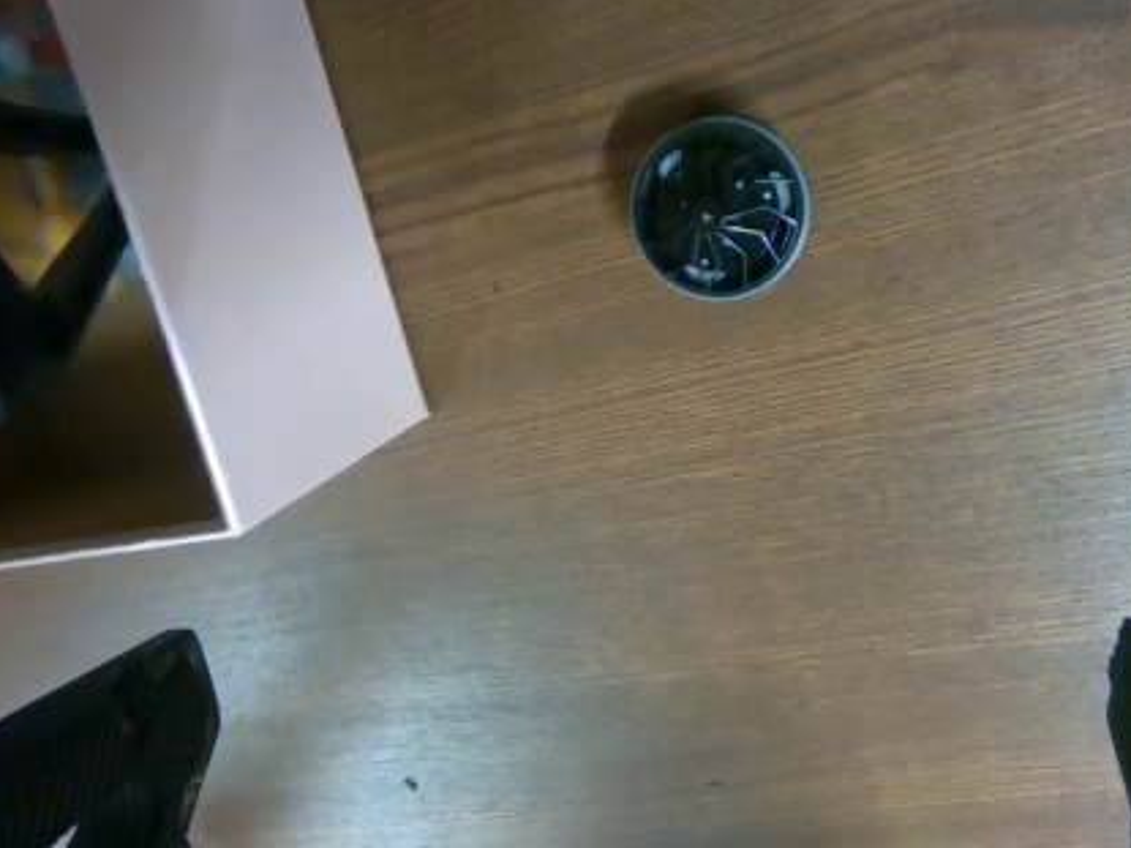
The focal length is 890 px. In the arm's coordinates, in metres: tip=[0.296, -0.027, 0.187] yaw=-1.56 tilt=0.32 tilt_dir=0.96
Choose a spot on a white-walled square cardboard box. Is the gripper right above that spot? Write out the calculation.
White-walled square cardboard box: at (238, 385)
Where the gripper would land: (804, 316)
Offset right in the image ≈ -0.148 m
Offset up in the image ≈ -0.013 m
Image right, in the arm's axes = (cos(yaw), sin(yaw)) = (cos(-1.56), sin(-1.56)) = (0.011, -1.000)
Image up, in the arm's axes = (-sin(yaw), cos(yaw)) = (1.000, 0.011)
Move = offset right * image right + offset up * image up = -0.148 * (0.011, -1.000) + (-0.013) * (1.000, 0.011) = (-0.015, 0.148) m
New position = tip + move = (0.296, -0.027) + (-0.015, 0.148) = (0.281, 0.121) m
Length of the move = sqrt((-0.015)^2 + 0.148^2) = 0.149 m
Lined up (within 0.02 m)? 0.149 >= 0.02, so no
